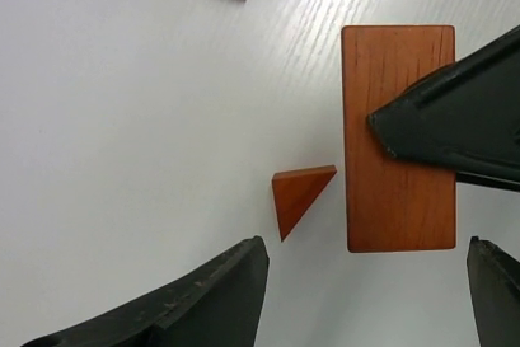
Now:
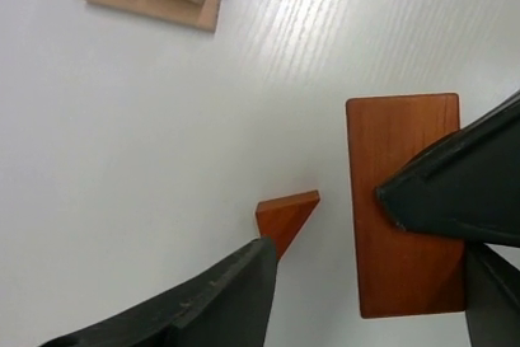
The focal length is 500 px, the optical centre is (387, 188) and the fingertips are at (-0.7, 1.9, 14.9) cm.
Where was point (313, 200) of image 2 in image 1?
[329, 172]
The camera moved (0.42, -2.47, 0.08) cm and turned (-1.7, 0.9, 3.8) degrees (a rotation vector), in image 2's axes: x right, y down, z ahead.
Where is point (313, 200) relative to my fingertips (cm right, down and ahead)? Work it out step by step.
Same point in image 1: (329, 172)
Lens distortion: small
With the camera's turn undone = (329, 172) rotated by (1.7, -0.9, -3.8) degrees = (320, 161)
Parallax in y = 161 - 200 = -39 px
Pixels from centre = 161 - 188 = -27 px
Depth = (focal length × move down - pixels from centre × move ahead) / parallax = (500 × (-2.47) - (-27) × 0.08) / (-39) = (-1235 - (-2.16)) / (-39) = -1232.84 / (-39) = 31.6 cm
Right of the camera = (x - centre x) × depth / focal length = (313 - 387) × 31.6 / 500 = -4.7 cm
Down from the camera = (y - centre y) × depth / focal length = (200 - 188) × 31.6 / 500 = 0.8 cm
Offset = (right, down, depth) - fingertips = (-4.7, 0.8, 31.6) - (-0.7, 1.9, 14.9) = (-4.0, -1.1, 16.7) cm
Between the fingers? no
